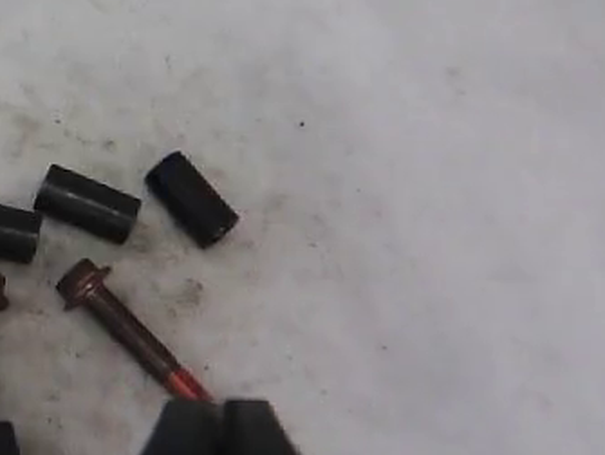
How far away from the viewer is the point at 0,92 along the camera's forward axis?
317 millimetres

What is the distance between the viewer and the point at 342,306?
336 mm

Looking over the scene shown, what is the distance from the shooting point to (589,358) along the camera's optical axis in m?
0.371

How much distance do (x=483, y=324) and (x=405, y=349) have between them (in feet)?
0.125

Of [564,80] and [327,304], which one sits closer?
[327,304]

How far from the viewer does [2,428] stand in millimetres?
252

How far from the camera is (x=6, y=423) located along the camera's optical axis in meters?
0.254

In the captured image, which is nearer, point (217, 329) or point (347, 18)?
point (217, 329)

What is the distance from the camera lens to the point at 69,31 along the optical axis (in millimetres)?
342

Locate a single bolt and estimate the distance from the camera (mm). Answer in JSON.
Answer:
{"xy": [127, 338], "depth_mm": 286}

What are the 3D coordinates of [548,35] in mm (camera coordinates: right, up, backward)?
(118, 94, -453)

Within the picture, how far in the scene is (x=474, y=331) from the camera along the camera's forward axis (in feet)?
1.164

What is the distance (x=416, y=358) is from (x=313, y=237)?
5.9 cm

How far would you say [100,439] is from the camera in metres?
0.276

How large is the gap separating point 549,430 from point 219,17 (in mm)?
210

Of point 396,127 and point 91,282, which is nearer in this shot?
point 91,282

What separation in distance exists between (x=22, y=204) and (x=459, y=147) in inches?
7.56

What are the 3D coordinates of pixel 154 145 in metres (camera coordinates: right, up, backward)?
(-0.056, 0.031, -0.334)
